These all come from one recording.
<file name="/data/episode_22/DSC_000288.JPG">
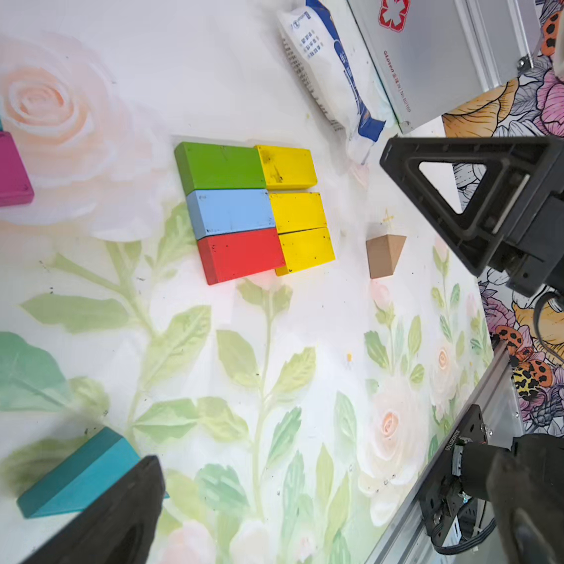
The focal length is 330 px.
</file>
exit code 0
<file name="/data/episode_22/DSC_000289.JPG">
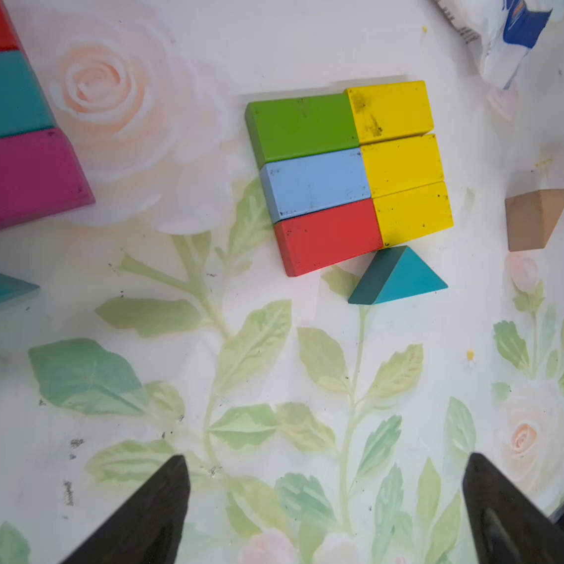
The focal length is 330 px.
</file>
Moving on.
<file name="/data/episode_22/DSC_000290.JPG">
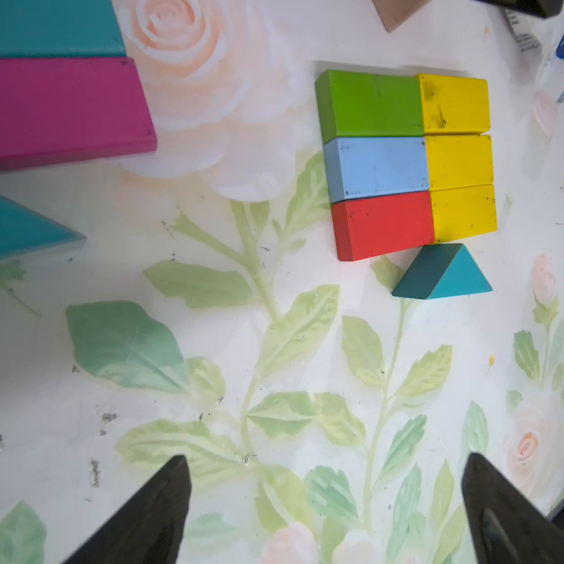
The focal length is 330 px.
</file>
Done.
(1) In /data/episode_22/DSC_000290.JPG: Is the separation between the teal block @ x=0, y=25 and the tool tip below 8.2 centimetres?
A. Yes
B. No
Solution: B. No
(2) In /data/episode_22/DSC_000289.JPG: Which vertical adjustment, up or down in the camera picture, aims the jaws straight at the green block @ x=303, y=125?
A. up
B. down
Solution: A. up
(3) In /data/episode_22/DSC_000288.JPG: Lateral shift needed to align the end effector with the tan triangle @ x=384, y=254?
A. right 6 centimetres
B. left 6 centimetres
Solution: A. right 6 centimetres
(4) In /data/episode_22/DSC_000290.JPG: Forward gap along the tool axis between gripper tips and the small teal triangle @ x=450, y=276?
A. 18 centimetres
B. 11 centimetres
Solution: B. 11 centimetres
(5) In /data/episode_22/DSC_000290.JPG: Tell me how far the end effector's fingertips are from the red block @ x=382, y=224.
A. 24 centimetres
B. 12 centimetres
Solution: B. 12 centimetres
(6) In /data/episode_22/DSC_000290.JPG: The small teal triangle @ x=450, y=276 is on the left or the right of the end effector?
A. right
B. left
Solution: A. right
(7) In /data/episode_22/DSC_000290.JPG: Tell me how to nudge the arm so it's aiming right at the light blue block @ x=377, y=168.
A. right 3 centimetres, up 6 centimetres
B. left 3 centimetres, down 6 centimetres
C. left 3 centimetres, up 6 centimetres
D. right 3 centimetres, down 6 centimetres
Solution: A. right 3 centimetres, up 6 centimetres
